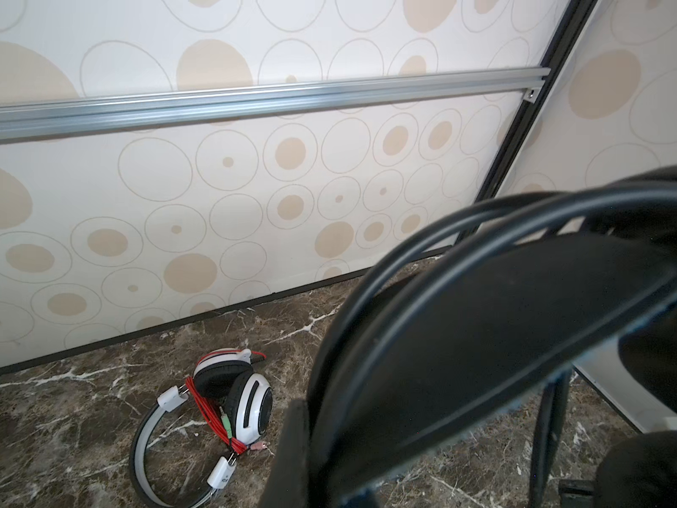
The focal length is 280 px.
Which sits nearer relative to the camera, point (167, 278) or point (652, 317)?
point (652, 317)

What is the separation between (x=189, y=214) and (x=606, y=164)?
2.585 feet

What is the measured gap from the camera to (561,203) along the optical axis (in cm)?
7.3

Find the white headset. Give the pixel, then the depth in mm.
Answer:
(246,396), 424 mm

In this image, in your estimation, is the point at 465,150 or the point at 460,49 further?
the point at 465,150

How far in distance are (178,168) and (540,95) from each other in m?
0.737

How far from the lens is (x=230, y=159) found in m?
0.471

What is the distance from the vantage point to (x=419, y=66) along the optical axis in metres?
0.511

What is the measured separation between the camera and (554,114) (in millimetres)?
645

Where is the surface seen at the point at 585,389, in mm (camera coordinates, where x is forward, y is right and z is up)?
(620, 495, -255)

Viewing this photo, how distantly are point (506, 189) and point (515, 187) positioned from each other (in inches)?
0.91

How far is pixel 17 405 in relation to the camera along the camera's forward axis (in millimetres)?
454

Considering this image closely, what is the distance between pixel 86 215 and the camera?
423mm

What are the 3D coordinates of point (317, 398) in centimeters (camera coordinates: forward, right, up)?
(8.4, -0.6, -4.0)

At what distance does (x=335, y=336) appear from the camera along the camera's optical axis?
3.49 inches

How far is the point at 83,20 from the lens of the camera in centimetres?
29.8

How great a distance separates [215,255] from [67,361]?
13.51 inches

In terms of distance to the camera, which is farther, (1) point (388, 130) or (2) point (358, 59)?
(1) point (388, 130)
